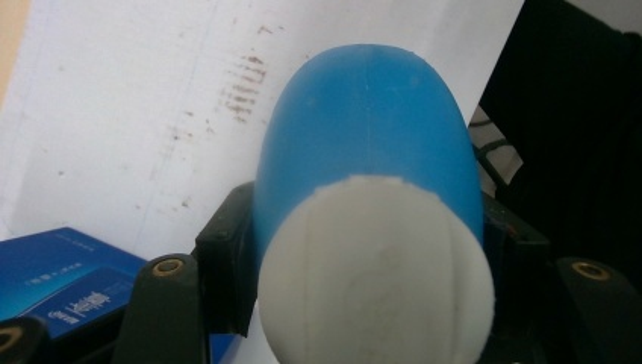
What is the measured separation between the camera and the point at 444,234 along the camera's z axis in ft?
0.198

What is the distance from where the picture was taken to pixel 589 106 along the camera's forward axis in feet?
1.335

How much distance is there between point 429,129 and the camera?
0.071m

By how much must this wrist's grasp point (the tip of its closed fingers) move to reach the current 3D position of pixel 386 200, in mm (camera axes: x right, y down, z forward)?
(3, -4, -53)

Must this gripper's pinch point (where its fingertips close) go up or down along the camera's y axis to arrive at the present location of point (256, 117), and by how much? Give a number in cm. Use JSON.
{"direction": "up", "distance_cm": 7.9}

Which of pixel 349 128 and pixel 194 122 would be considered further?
pixel 194 122

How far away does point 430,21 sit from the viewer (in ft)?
1.128

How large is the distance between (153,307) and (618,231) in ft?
1.468

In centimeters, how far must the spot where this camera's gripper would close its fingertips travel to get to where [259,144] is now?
26.9

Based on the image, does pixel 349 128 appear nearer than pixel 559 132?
Yes

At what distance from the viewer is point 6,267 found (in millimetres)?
290

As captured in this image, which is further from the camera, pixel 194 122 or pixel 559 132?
pixel 559 132

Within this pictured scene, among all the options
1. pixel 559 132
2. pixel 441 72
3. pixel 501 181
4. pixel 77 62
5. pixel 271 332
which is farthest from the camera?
pixel 501 181

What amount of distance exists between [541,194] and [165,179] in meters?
0.494

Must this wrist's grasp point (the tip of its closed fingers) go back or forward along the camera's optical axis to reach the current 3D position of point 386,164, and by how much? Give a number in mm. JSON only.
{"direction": "back", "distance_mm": 48}

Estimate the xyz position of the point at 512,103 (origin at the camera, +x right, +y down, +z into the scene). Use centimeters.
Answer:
(27.2, -11.2, 46.5)

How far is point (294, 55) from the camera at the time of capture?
0.356 m

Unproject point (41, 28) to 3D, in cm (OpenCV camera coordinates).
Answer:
(-31.8, -17.6, 37.2)

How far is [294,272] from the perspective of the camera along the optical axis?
6.0cm

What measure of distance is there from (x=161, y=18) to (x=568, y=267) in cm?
42.2

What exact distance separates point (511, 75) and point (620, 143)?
0.500 ft

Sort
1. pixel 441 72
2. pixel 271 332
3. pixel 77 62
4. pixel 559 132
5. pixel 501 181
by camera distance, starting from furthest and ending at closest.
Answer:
pixel 501 181 > pixel 559 132 > pixel 77 62 > pixel 441 72 > pixel 271 332

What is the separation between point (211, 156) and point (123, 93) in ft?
0.408

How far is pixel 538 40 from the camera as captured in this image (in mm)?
428

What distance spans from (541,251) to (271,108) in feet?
1.056

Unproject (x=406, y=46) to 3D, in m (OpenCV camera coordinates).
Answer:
(0.090, -0.145, 0.348)

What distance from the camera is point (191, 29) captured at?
14.18 inches
